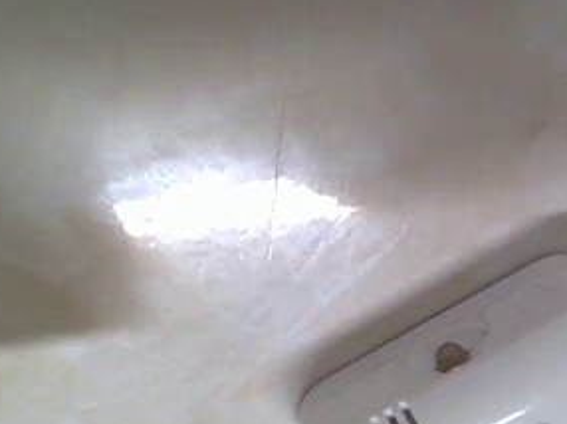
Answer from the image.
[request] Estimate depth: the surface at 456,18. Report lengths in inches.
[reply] 4 in.
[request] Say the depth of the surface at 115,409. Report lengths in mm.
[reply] The surface at 115,409 sits about 117 mm away.
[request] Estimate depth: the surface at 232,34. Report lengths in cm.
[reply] I'd estimate 9 cm.
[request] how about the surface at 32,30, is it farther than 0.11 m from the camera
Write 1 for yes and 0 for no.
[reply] 0
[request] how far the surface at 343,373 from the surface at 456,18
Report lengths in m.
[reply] approx 0.06 m
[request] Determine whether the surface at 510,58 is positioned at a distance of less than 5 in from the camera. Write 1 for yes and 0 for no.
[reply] 1
